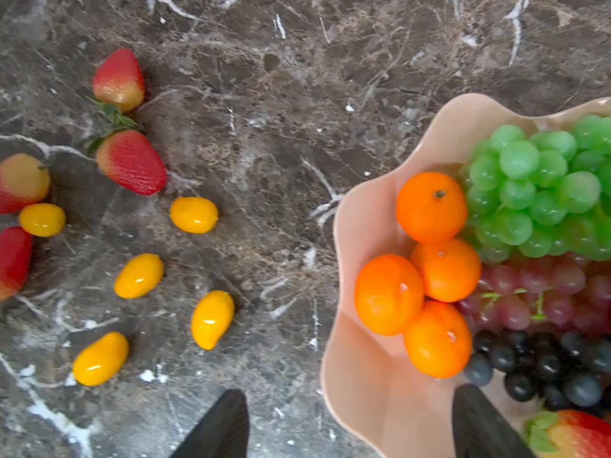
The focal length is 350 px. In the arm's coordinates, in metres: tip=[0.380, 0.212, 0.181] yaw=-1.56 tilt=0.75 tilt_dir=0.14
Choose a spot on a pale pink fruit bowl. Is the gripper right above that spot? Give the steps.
Pale pink fruit bowl: at (385, 401)
Spot straight below the gripper: (373, 352)
Gap right in the picture ≈ 0.006 m
Gap up in the picture ≈ -0.025 m
Picture right, in the arm's axes = (cos(yaw), sin(yaw)) = (cos(-1.56), sin(-1.56)) = (0.011, -1.000)
Picture up, in the arm's axes = (-sin(yaw), cos(yaw)) = (1.000, 0.011)
Move = gap right × picture right + gap up × picture up = 0.006 × (0.011, -1.000) + (-0.025) × (1.000, 0.011) = (-0.025, -0.006) m
Goal = tip + move = (0.380, 0.212) + (-0.025, -0.006) = (0.355, 0.206) m
Distance to move = √((-0.025)² + (-0.006)²) = 0.026 m
Lined up (within 0.02 m)? 0.026 ≥ 0.02, so no
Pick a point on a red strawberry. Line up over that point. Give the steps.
Red strawberry: at (119, 86)
Spot straight below the gripper: (373, 352)
Gap right in the picture ≈ -0.210 m
Gap up in the picture ≈ 0.195 m
Picture right, in the arm's axes = (cos(yaw), sin(yaw)) = (cos(-1.56), sin(-1.56)) = (0.011, -1.000)
Picture up, in the arm's axes = (-sin(yaw), cos(yaw)) = (1.000, 0.011)
Move = gap right × picture right + gap up × picture up = -0.210 × (0.011, -1.000) + 0.195 × (1.000, 0.011) = (0.193, 0.212) m
Goal = tip + move = (0.380, 0.212) + (0.193, 0.212) = (0.573, 0.424) m
Distance to move = √(0.193² + 0.212²) = 0.287 m
Lined up before moving (within 0.02 m)? 0.287 ≥ 0.02, so no
